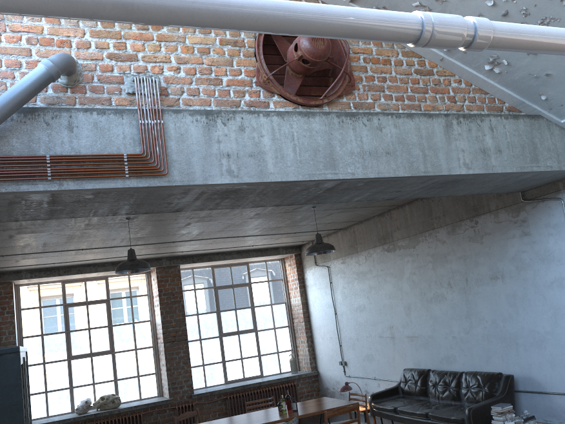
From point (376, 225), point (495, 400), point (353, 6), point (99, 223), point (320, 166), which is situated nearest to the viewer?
point (320, 166)

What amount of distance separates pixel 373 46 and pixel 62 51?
3.06m

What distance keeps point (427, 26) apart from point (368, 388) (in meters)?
10.8

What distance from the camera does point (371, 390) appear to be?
1156 centimetres

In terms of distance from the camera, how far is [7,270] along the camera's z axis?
451 inches

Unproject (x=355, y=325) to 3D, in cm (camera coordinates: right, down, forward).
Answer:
(153, 239, 1201)

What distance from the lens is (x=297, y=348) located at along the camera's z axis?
14407 millimetres

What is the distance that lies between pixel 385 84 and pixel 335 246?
6.99 meters

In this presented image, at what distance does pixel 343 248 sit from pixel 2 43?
875 centimetres

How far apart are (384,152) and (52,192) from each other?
3056 millimetres

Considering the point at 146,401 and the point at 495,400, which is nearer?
the point at 495,400

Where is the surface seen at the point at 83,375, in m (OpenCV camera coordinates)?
(-4.36, 3.58, 12.49)

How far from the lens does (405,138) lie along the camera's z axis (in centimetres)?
575

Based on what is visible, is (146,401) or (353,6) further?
(146,401)

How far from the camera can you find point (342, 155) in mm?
5421

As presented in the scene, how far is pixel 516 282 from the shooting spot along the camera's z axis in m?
7.92

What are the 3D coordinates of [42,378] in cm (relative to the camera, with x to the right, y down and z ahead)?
(-512, 356, 1218)

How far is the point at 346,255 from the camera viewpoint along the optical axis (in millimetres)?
12187

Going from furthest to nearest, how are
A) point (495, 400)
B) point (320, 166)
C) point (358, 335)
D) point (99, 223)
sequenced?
point (358, 335)
point (99, 223)
point (495, 400)
point (320, 166)

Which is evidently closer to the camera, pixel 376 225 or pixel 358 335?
pixel 376 225

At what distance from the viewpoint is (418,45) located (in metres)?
1.86

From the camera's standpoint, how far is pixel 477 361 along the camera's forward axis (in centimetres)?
870

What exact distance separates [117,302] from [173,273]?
4.87 ft
